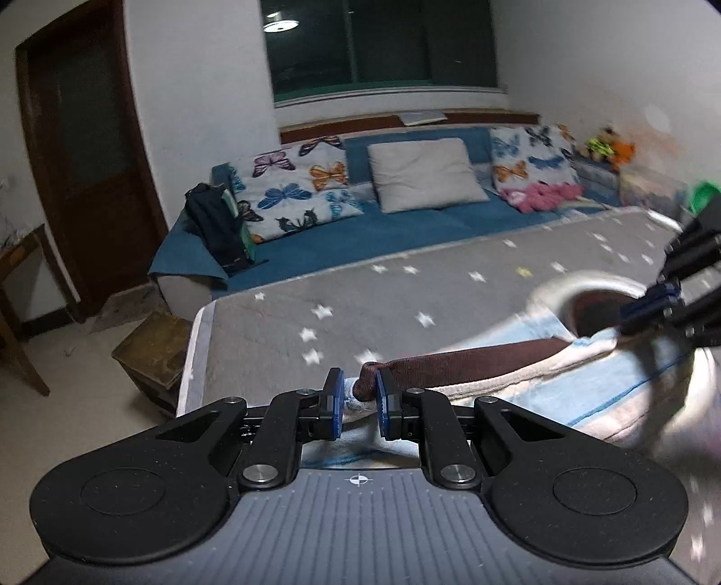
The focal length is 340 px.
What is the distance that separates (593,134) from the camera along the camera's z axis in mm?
1757

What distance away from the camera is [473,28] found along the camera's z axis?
2.168 m

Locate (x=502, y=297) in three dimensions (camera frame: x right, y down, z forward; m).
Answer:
(0.205, 0.000, 0.457)

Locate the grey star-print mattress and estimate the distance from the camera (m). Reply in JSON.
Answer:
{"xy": [360, 288], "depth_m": 0.516}

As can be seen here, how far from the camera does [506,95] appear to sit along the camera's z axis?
2471 millimetres

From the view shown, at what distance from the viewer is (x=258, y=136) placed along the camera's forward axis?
1.673 metres

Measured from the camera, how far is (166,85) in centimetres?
133.8

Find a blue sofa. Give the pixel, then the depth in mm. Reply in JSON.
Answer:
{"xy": [405, 221], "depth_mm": 1552}

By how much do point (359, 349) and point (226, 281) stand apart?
0.966 meters

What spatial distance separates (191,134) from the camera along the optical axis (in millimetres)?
1538

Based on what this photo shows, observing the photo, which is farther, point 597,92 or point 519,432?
point 597,92

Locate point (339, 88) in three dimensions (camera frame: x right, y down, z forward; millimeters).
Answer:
(-161, -1588, 2216)

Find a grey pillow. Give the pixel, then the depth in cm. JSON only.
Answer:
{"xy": [423, 176], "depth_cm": 169.9}

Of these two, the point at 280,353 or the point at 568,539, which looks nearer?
the point at 568,539

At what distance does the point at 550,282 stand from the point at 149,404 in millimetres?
1468

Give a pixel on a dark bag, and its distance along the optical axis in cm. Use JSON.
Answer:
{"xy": [216, 225], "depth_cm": 115.7}

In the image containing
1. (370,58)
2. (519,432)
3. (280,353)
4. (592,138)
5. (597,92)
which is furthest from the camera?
(370,58)

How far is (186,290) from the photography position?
1.107m

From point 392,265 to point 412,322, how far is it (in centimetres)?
15.7

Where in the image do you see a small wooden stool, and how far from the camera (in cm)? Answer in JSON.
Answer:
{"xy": [153, 347], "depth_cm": 87.5}

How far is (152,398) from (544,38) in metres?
3.285

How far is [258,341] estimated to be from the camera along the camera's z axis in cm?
43.7

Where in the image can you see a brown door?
[85, 149]
